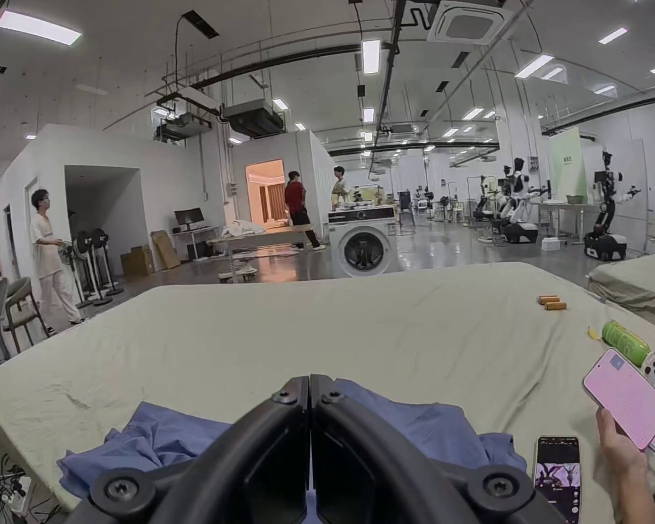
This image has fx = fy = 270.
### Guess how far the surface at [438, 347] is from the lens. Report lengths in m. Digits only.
0.567

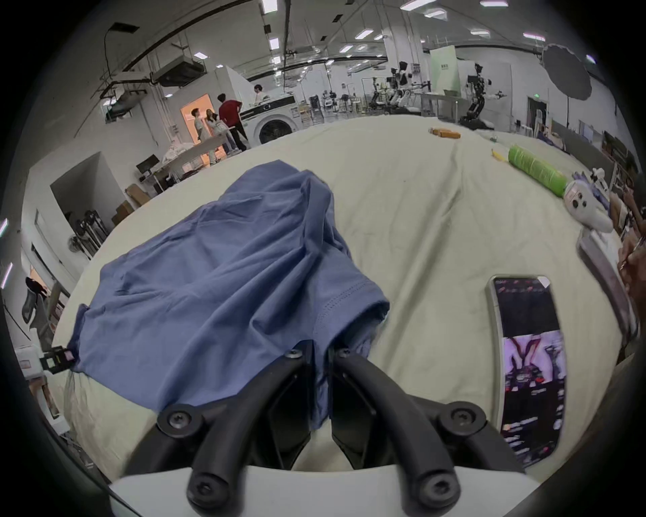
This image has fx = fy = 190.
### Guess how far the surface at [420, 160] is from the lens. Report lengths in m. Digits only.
0.290

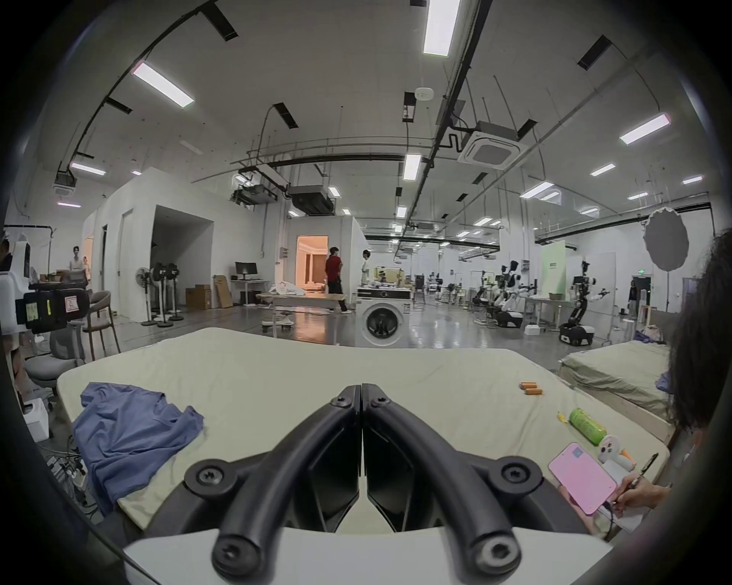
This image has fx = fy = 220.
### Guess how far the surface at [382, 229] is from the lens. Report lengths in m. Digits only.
8.880

